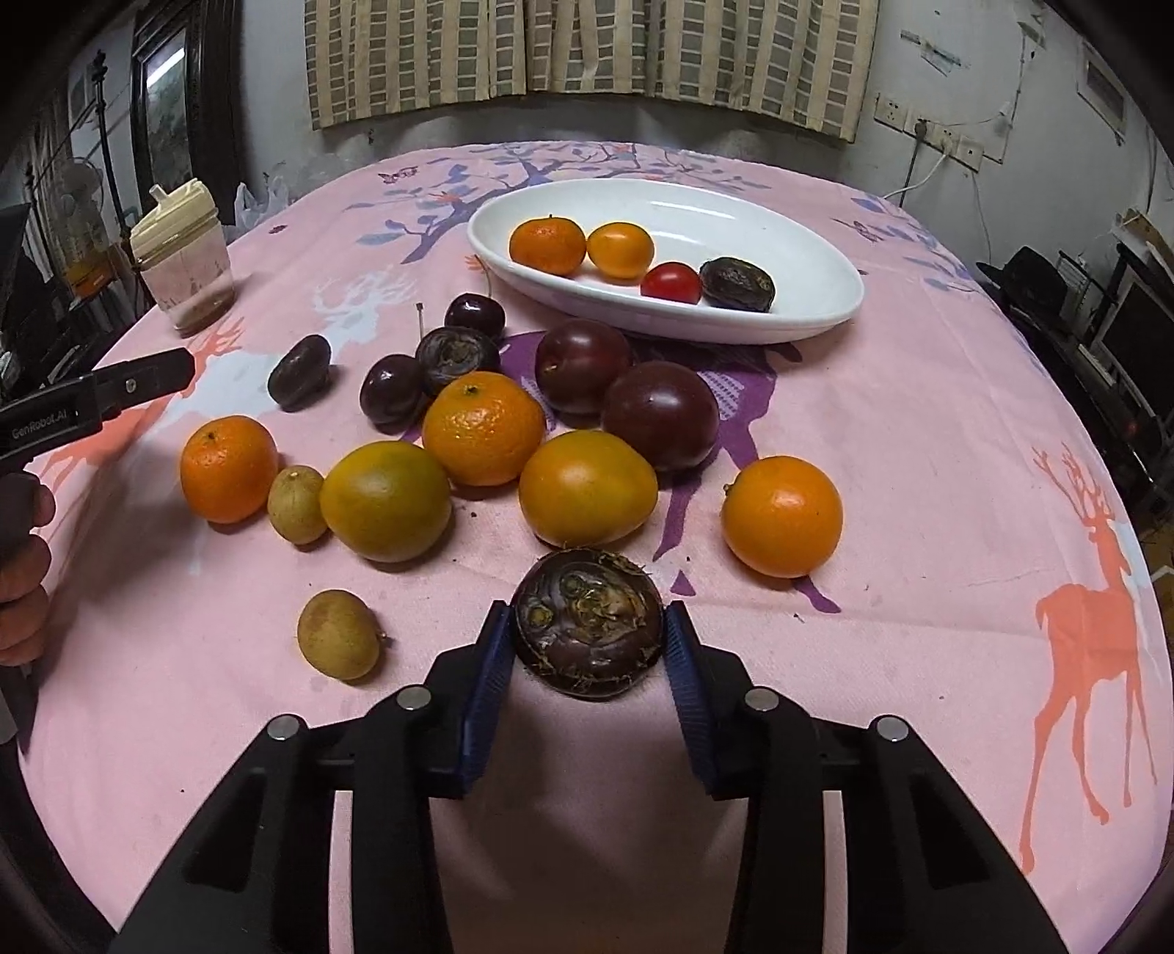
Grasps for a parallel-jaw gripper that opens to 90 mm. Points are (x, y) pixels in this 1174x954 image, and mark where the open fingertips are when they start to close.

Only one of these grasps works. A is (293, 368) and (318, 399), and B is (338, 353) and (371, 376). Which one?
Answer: A

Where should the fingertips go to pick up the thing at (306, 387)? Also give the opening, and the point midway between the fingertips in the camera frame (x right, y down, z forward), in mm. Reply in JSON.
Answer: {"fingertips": [[246, 401], [368, 366]], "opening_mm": 74, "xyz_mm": [-141, -57, 185]}

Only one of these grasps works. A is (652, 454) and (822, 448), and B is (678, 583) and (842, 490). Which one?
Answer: B

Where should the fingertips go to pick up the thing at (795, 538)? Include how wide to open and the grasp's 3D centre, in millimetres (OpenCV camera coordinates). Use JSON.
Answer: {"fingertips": [[698, 484], [849, 584]], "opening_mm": 61, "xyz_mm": [60, 11, 137]}

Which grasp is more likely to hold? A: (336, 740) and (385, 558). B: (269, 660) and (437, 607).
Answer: B

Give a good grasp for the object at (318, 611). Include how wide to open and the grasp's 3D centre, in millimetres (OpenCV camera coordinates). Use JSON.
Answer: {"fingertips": [[263, 641], [456, 641]], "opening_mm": 68, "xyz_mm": [-71, 42, 114]}

